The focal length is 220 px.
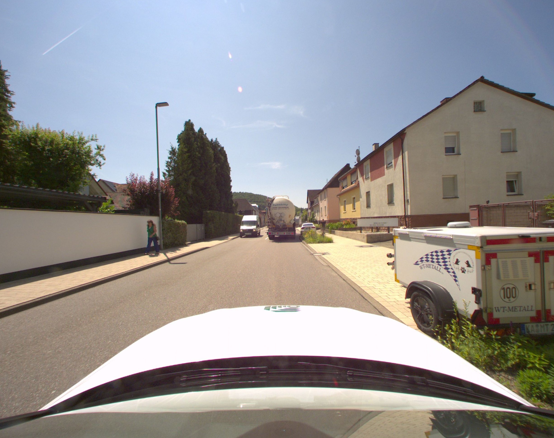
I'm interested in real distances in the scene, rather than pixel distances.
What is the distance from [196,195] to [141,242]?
12.5 metres

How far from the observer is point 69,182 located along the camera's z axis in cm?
1199

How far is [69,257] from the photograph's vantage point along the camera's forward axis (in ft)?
23.8

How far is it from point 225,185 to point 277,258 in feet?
75.6

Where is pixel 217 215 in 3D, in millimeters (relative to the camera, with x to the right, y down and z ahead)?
(-6210, -316, 23158)

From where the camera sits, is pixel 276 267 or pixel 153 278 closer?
pixel 153 278

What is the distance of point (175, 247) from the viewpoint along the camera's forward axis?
13.6 metres

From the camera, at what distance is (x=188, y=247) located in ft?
45.4

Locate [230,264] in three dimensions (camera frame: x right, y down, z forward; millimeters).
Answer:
(-1749, 1694, 8285)

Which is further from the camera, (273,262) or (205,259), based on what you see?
(205,259)

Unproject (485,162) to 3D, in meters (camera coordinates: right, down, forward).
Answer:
(13.29, -3.53, 13.95)

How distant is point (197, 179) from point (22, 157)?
44.5 ft

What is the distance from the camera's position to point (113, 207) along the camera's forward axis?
11.1 metres

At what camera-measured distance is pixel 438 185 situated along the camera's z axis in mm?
13977

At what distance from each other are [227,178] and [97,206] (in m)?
22.1

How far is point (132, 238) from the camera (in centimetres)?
1025

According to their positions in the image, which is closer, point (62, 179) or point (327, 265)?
point (327, 265)

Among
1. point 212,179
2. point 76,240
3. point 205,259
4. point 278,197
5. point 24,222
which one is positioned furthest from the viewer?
point 212,179

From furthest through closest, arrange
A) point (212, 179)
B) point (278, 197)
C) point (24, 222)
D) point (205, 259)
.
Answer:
point (212, 179) → point (278, 197) → point (205, 259) → point (24, 222)

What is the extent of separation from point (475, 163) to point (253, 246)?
1520 centimetres

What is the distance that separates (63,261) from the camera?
6997 mm

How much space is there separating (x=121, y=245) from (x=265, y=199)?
11.0 meters

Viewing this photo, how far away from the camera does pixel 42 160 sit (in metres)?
11.3
